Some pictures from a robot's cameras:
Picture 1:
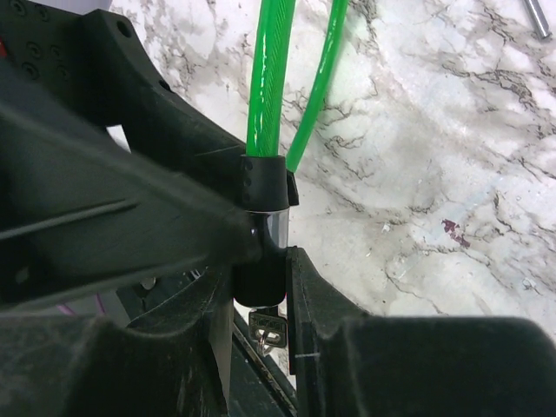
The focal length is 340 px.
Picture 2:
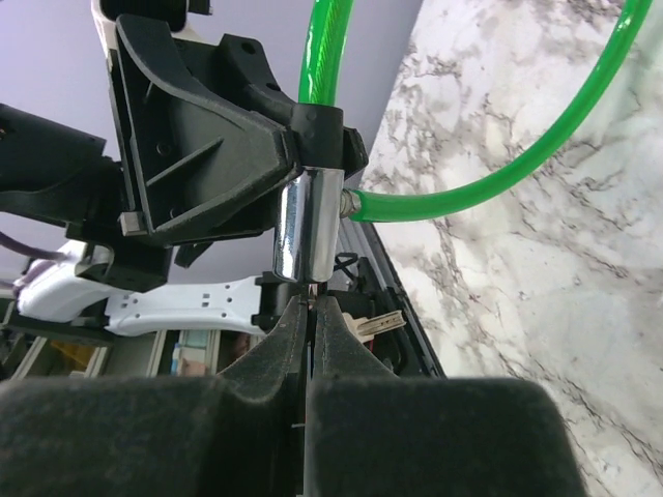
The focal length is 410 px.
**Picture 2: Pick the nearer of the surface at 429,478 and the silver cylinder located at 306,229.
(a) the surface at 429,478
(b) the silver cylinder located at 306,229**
a

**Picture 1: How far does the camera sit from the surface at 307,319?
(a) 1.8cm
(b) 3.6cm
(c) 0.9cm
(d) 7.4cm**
d

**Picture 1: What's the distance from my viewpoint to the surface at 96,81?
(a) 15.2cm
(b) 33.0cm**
a

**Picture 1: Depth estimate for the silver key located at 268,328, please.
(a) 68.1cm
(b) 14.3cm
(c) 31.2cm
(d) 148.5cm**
b

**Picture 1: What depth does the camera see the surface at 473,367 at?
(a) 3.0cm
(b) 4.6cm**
a

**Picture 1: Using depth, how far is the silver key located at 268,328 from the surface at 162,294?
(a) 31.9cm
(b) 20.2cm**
a

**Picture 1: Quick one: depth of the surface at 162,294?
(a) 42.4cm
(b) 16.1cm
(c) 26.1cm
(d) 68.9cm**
a

